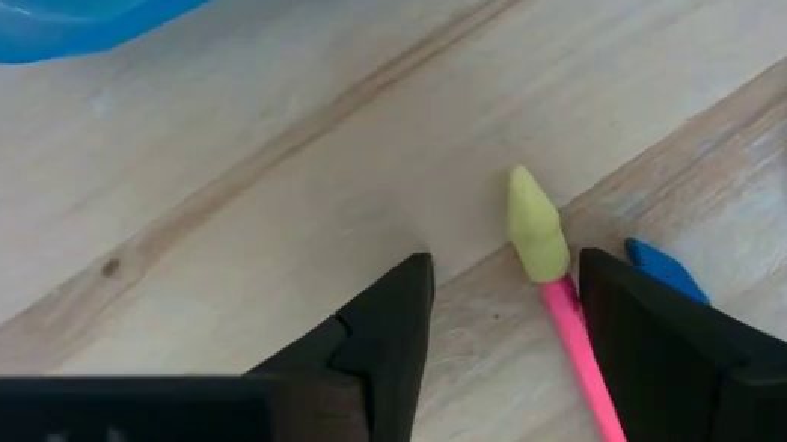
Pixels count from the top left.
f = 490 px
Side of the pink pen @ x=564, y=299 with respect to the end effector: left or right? right
